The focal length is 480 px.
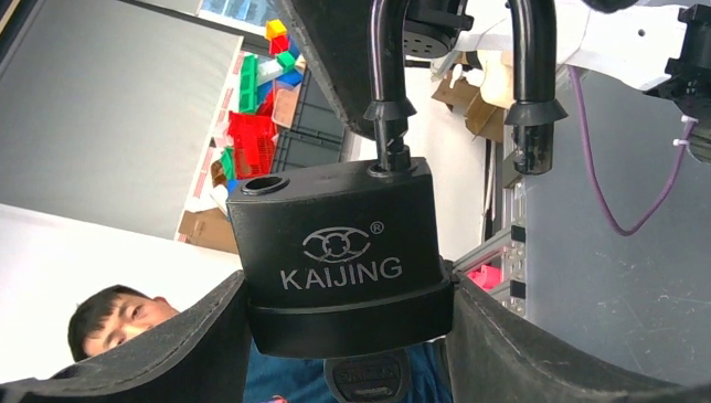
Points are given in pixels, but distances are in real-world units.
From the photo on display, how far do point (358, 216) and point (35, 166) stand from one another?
2818 mm

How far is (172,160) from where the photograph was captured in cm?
260.0

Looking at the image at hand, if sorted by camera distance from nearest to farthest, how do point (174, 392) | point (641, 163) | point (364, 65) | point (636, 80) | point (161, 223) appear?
point (174, 392), point (364, 65), point (636, 80), point (641, 163), point (161, 223)

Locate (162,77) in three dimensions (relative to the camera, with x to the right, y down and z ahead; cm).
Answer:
(-110.7, -70.9, 276.1)

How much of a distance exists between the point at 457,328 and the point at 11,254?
8.556 ft

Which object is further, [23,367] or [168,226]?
[168,226]

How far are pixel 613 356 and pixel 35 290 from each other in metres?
2.354

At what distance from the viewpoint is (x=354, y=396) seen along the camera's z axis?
0.137 meters

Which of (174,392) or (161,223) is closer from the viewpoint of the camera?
(174,392)

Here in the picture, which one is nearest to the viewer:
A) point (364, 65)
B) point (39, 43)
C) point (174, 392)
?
point (174, 392)

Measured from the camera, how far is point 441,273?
126 millimetres

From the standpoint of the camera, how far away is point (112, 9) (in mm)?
2843

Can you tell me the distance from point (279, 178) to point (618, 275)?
24.84 inches

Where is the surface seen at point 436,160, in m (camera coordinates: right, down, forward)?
(0.466, -0.233, 2.764)

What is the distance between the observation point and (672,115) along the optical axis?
1.986ft

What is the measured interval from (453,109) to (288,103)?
1013 mm

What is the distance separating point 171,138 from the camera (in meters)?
2.642

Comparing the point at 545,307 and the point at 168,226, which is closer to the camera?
the point at 545,307

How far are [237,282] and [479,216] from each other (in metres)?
2.679

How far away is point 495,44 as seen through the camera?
1.526 ft

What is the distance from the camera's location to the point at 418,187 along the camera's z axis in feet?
0.385

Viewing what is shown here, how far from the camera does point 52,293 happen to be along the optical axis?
2.149m

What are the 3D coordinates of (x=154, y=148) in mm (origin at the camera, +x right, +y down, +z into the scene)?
(-1093, -286, 2599)
